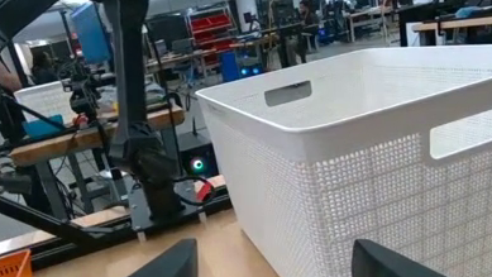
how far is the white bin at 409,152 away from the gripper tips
0.230 metres

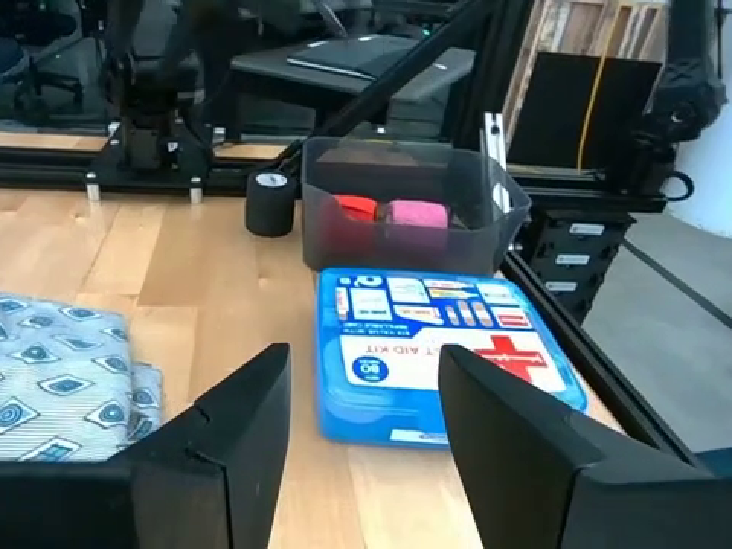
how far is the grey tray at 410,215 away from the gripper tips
0.350 metres

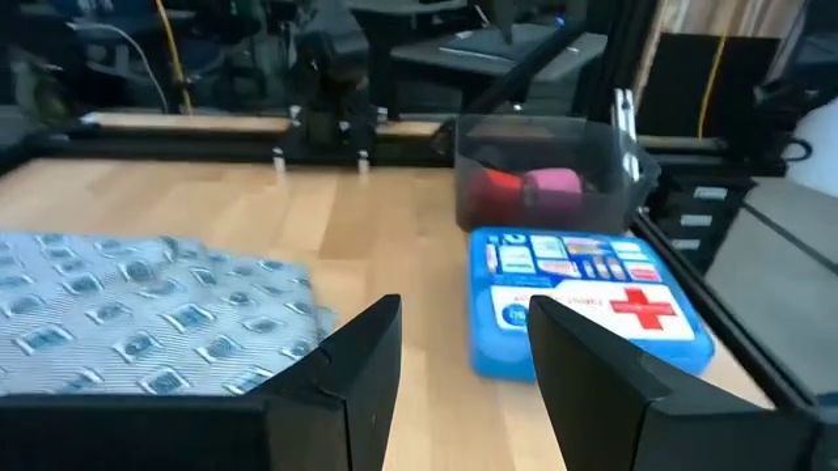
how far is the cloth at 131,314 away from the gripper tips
0.217 metres

